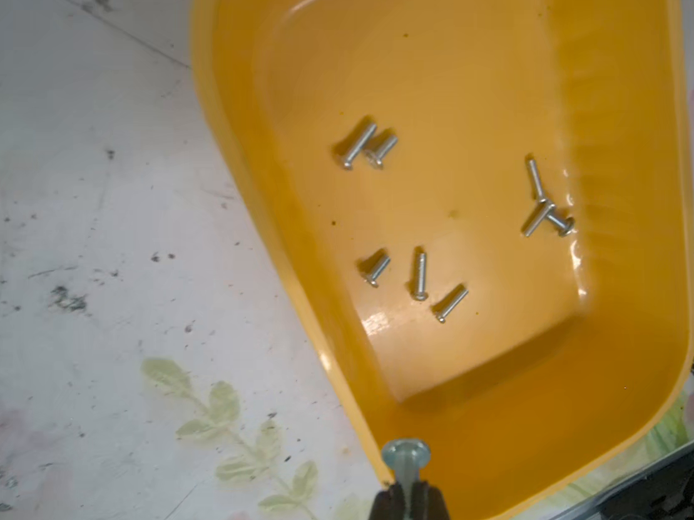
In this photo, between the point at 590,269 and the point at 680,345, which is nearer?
the point at 680,345

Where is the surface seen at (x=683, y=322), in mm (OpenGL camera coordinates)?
(161, -28, -180)

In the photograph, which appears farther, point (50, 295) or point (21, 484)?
point (21, 484)

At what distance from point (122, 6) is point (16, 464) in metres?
0.196

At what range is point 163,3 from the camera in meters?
0.178

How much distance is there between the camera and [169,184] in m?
0.195

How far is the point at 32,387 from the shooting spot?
0.209m

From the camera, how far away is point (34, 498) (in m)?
0.224

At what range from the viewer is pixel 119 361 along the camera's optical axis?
212 mm

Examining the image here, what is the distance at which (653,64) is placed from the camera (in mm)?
151

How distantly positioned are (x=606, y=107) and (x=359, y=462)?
22.1cm

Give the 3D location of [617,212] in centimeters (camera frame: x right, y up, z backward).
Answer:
(13.7, 2.2, -19.7)

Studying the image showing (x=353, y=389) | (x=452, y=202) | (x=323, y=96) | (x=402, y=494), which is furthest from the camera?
(x=452, y=202)

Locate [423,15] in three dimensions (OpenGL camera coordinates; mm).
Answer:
(35, 101, -187)

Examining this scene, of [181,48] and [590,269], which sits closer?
[181,48]

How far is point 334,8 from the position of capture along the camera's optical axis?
18.2 cm

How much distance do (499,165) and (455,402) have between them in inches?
5.10

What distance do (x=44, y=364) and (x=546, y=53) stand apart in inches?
10.53

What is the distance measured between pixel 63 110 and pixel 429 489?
18.7cm

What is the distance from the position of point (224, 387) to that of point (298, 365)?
3.8cm

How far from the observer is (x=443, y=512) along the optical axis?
0.082 meters

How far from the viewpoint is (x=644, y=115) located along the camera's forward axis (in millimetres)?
163

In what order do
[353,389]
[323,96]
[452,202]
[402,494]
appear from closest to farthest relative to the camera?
[402,494] → [353,389] → [323,96] → [452,202]
